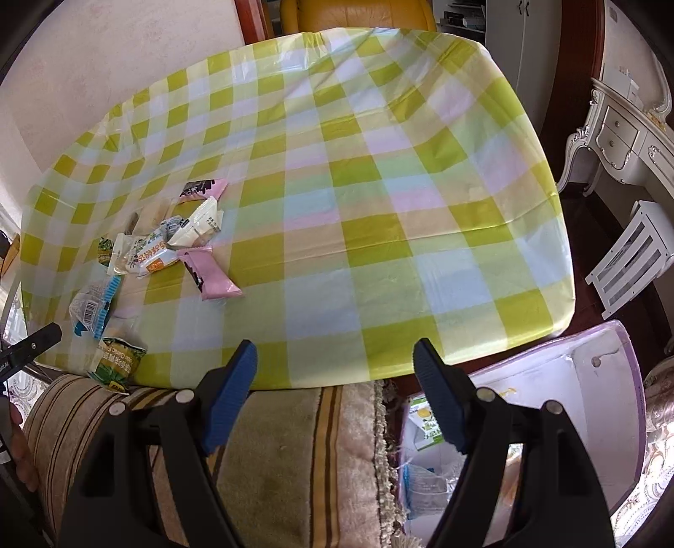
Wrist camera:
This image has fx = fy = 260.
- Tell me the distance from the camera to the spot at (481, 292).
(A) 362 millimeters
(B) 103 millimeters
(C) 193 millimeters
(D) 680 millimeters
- C
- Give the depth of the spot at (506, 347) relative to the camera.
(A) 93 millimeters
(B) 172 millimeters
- B
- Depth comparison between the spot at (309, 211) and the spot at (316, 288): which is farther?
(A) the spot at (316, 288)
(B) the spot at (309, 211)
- B
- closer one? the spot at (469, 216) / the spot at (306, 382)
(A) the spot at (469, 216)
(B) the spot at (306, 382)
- B
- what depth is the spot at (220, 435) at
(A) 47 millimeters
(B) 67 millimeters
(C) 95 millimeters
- B
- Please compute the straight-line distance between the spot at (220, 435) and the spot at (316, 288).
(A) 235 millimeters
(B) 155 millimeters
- B
